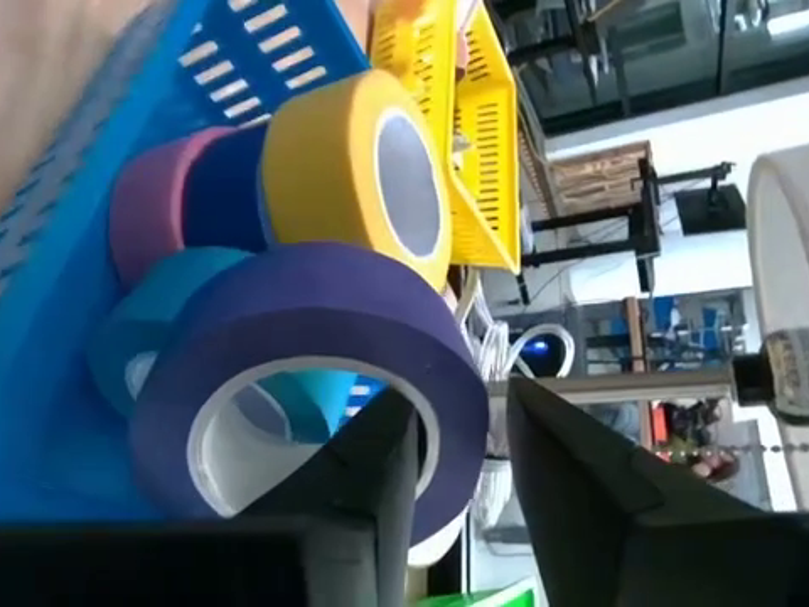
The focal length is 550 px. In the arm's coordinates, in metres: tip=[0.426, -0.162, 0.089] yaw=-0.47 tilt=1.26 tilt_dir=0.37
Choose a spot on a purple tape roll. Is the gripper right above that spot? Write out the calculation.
Purple tape roll: at (326, 306)
Going straight down, the gripper lands at: (155, 433)
Error right in the picture ≈ -0.037 m (measured in the arm's xy plane; from this camera angle, the point appears right of the landing spot)
Error up in the picture ≈ 0.007 m
Picture right, in the arm's axes = (cos(yaw), sin(yaw)) = (cos(-0.47), sin(-0.47)) = (0.892, -0.453)
Picture up, in the arm's axes = (-sin(yaw), cos(yaw)) = (0.453, 0.892)
Move = error right * picture right + error up * picture up = -0.037 * (0.892, -0.453) + 0.007 * (0.453, 0.892) = (-0.030, 0.023) m
Target = tip + move = (0.426, -0.162) + (-0.030, 0.023) = (0.396, -0.139) m
Length of the move = sqrt((-0.030)^2 + 0.023^2) = 0.038 m
Lined up (within 0.02 m)? 0.038 >= 0.02, so no
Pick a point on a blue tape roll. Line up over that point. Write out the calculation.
Blue tape roll: at (310, 393)
Going straight down, the gripper lands at: (155, 433)
Error right in the picture ≈ -0.017 m (measured in the arm's xy plane; from this camera angle, the point appears right of the landing spot)
Error up in the picture ≈ -0.001 m
Picture right, in the arm's axes = (cos(yaw), sin(yaw)) = (cos(-0.47), sin(-0.47)) = (0.892, -0.453)
Picture up, in the arm's axes = (-sin(yaw), cos(yaw)) = (0.453, 0.892)
Move = error right * picture right + error up * picture up = -0.017 * (0.892, -0.453) + (-0.001) * (0.453, 0.892) = (-0.016, 0.007) m
Target = tip + move = (0.426, -0.162) + (-0.016, 0.007) = (0.410, -0.155) m
Length of the move = sqrt((-0.016)^2 + 0.007^2) = 0.017 m
Already lined up (within 0.02 m)? 0.017 < 0.02, so yes
